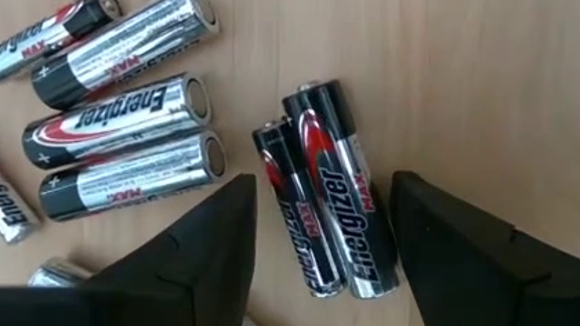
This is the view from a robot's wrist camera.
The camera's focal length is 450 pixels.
Query: side-to-side offset of the small battery seen at [174, 22] from fingertips
Tell me briefly.
Result: 37 mm left or so.
Query: In this picture, the shiny metallic battery seen at [159, 109] is left of the gripper or right? Tell me briefly.
Result: Left, that's it.
Query: Give the along-axis distance from the fingertip plane to the small battery seen at [174, 22]. Tell me briefly.
Result: 8 mm more.
Query: In the gripper's frame of reference, is the small battery seen at [174, 22] up or down from the jaws' axis, and how much? Tell me briefly.
Result: 41 mm up relative to the gripper axis.
